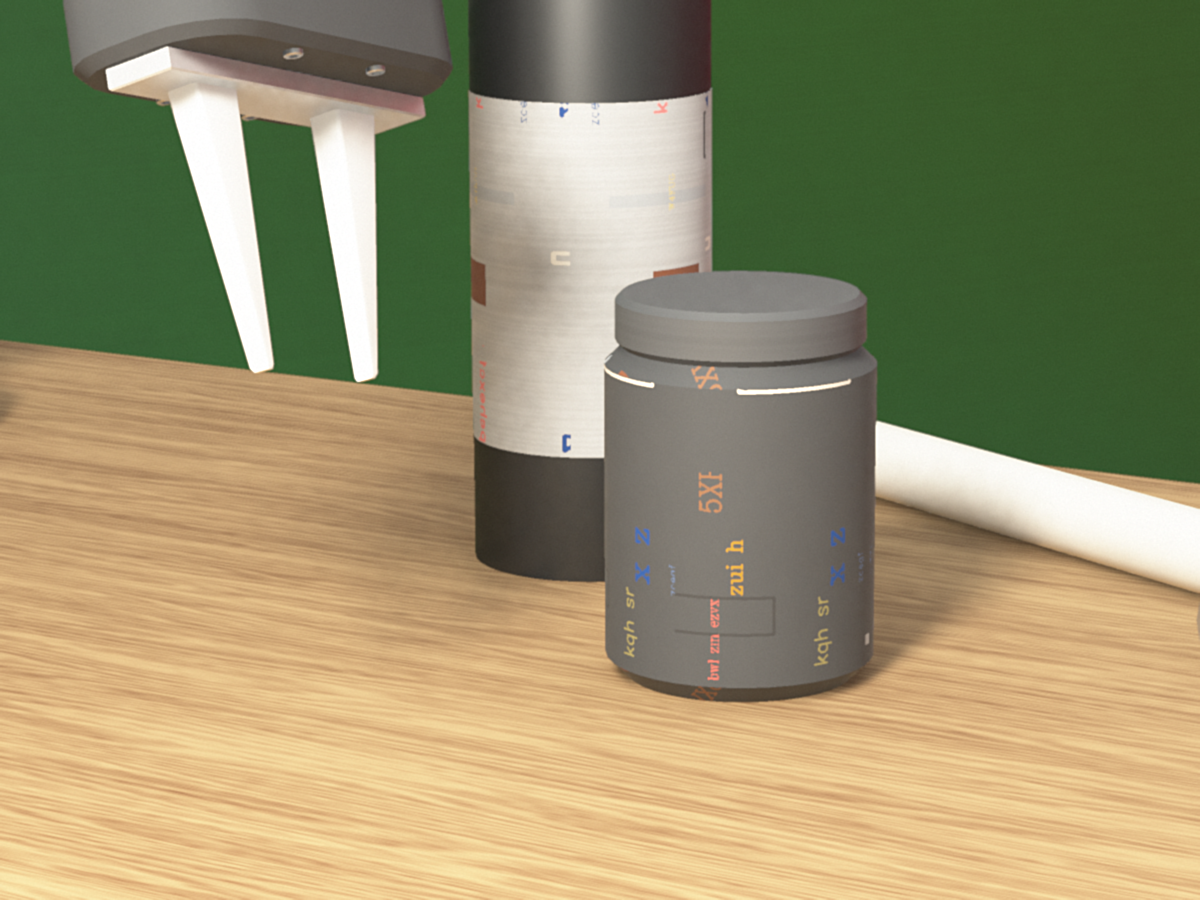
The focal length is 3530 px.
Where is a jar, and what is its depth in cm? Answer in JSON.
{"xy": [740, 485], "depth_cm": 95.7}
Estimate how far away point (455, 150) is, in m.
3.586
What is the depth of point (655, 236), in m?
1.085
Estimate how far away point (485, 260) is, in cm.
110.0
